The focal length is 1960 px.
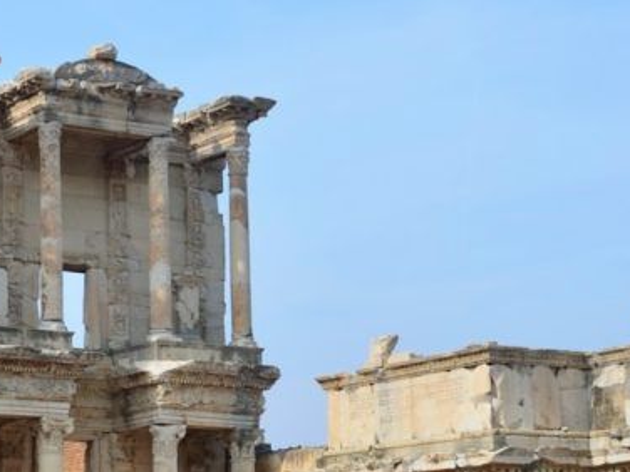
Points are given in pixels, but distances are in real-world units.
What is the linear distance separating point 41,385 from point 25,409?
0.38 m

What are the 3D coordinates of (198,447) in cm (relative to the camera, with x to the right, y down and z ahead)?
(-171, 312, 2873)

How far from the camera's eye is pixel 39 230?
27818 millimetres

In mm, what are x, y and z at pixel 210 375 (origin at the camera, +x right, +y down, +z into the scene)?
(-1465, 1961, 27452)

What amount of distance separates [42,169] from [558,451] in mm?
8414

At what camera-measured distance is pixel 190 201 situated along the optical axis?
29725 mm

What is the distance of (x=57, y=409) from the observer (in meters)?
25.8

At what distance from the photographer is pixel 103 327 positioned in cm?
2849

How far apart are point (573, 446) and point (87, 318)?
869 cm

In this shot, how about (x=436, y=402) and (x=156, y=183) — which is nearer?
(x=436, y=402)

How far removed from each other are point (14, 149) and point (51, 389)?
414cm

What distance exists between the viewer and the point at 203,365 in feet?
89.6

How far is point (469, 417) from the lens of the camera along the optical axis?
22928 millimetres

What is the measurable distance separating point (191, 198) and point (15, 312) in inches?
143

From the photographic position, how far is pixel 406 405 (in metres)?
24.1

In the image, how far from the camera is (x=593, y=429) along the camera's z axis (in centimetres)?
2313

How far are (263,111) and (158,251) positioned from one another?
113 inches

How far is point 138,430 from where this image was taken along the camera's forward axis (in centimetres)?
2803

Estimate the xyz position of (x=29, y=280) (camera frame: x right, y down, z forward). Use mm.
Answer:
(-4070, 627, 27787)
